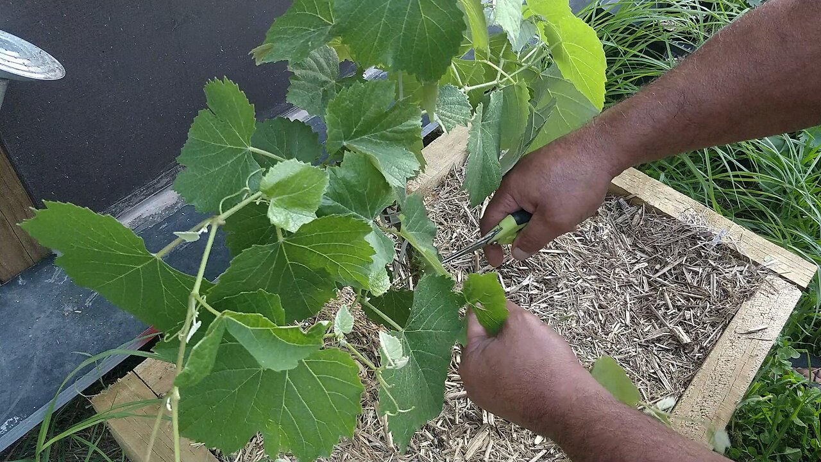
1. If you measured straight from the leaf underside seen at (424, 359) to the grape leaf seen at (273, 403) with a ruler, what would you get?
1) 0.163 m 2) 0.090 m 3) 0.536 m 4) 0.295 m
1
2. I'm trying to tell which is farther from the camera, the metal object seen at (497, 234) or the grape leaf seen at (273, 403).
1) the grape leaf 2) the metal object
2
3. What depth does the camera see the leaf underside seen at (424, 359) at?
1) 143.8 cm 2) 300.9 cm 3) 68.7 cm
3
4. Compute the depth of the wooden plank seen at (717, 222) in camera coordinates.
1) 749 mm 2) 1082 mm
2
